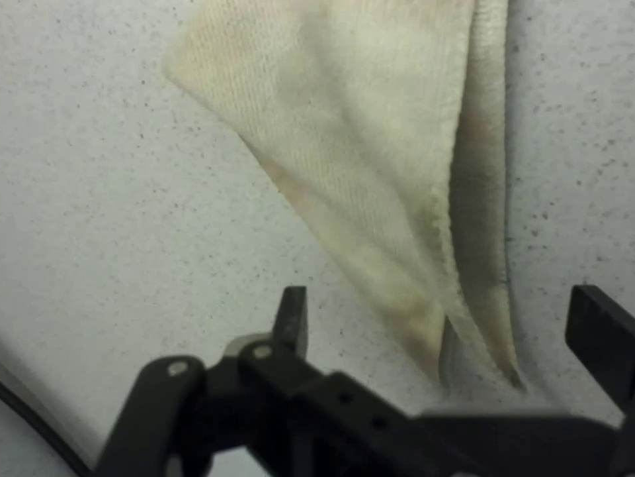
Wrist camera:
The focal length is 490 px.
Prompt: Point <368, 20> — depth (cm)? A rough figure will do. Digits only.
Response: 17

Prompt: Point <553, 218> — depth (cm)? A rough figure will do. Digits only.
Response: 18

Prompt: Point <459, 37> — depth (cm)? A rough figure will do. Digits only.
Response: 16

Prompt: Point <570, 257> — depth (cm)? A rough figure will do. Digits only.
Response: 18

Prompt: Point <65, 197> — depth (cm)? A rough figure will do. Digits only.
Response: 31

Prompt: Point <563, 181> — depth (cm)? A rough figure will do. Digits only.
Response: 17

